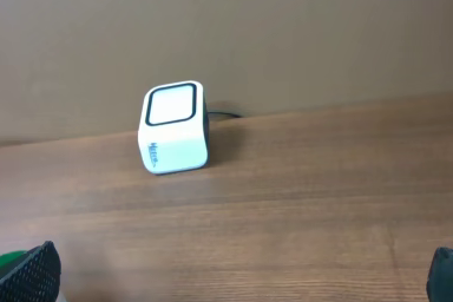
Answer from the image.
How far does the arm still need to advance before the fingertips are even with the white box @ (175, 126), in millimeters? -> Around 387 millimeters forward.
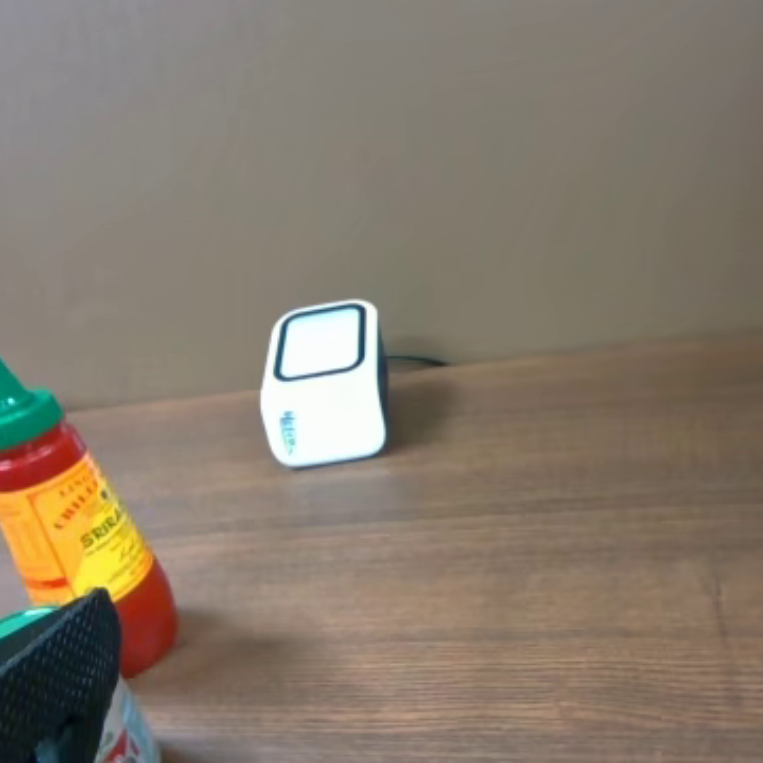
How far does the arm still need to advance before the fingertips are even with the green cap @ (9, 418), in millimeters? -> Around 192 millimeters forward.
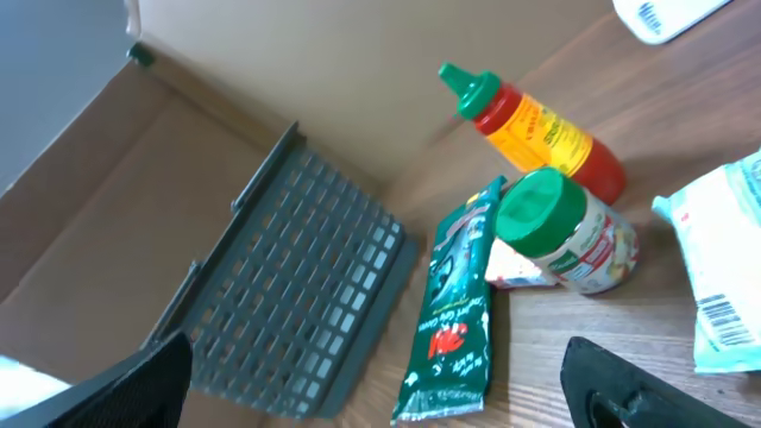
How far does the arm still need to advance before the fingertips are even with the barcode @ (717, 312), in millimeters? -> Around 79 millimeters forward.
